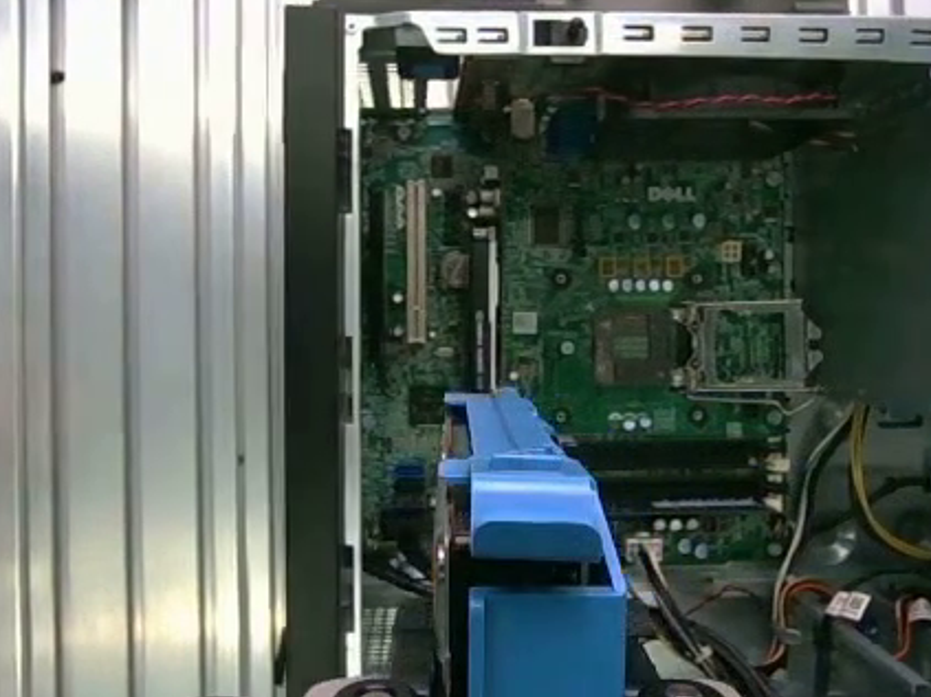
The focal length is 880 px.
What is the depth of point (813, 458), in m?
0.47
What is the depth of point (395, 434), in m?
0.47
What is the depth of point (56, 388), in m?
0.48
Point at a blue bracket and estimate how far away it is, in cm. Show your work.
Pixel: (542, 643)
Edges: (469, 598), (624, 584)
Size in the image = √((624 - 469)² + (598 - 584)²) = 156 px
Physical size ≈ 2.1 cm
Distance = focal length · physical size / size in the image = 880 · 2.1 / 156 = 11.8 cm
